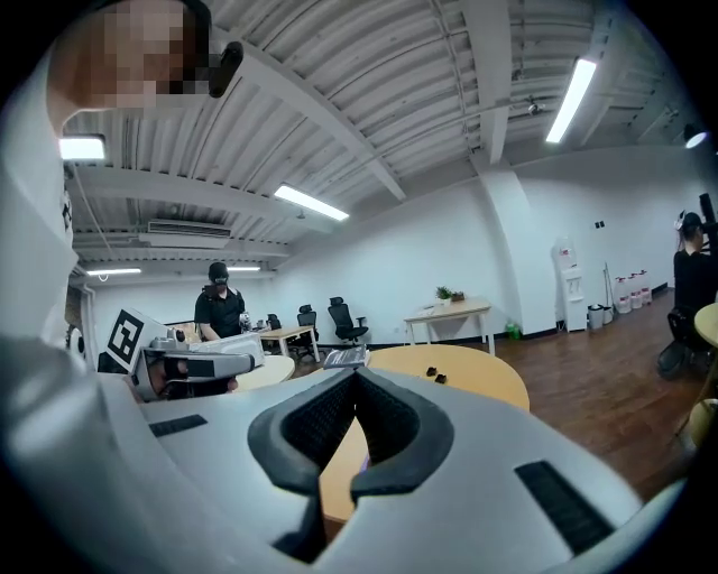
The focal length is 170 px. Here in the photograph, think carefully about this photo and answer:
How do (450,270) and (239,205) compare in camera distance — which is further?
(450,270)

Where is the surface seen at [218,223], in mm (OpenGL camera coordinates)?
(-2627, 1157, -2604)

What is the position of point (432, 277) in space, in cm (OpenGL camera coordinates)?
(129.0, 11.5, -272.1)

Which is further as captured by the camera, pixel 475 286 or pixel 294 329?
pixel 294 329

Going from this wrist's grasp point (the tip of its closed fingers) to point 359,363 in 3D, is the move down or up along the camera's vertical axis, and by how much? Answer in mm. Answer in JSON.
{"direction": "down", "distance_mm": 384}

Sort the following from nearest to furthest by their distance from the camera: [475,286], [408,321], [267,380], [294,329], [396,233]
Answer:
1. [267,380]
2. [408,321]
3. [475,286]
4. [396,233]
5. [294,329]

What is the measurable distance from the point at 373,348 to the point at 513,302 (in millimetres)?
2697

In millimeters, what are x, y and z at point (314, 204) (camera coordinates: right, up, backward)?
(-530, 1021, -2020)

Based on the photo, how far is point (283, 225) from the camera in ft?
11.492

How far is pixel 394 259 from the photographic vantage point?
3.071 metres

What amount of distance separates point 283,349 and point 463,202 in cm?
387.0

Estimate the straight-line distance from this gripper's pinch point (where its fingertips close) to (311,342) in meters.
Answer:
3.789

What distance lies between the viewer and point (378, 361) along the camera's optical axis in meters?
0.932

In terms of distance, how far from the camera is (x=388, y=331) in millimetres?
3219

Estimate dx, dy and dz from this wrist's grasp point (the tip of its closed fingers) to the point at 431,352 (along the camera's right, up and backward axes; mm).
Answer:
(431, -334, -768)

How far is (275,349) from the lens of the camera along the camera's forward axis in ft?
13.382

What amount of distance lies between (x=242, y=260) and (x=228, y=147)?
413.3cm

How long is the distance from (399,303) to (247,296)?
454.4cm

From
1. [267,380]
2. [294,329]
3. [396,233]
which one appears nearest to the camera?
[267,380]

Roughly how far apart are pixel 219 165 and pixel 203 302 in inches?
65.91

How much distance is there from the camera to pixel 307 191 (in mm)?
2552

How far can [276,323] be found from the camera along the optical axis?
370.4cm

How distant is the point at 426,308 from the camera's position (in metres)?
2.439

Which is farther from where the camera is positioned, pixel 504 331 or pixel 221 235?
pixel 221 235

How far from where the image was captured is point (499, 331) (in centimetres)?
215.6

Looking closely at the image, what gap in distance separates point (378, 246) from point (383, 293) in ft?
3.011

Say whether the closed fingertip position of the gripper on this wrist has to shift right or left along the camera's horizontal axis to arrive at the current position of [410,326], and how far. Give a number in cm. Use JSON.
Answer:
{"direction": "right", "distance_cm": 67.4}
